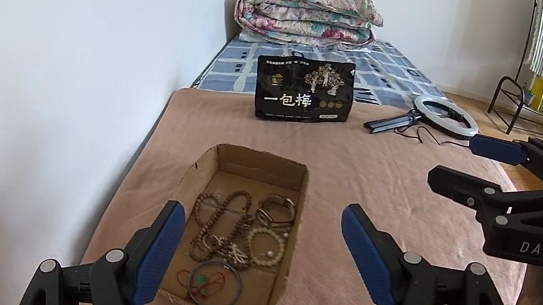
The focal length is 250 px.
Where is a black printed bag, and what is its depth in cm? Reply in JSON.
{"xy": [305, 92], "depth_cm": 57.5}
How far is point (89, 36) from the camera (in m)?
0.307
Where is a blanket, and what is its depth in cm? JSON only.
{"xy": [362, 184], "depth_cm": 44.7}
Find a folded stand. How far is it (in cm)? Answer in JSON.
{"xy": [393, 123], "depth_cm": 59.9}
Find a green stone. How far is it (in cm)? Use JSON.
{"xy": [201, 279], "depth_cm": 28.9}
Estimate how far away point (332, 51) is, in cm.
114.7
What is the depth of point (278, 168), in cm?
41.7
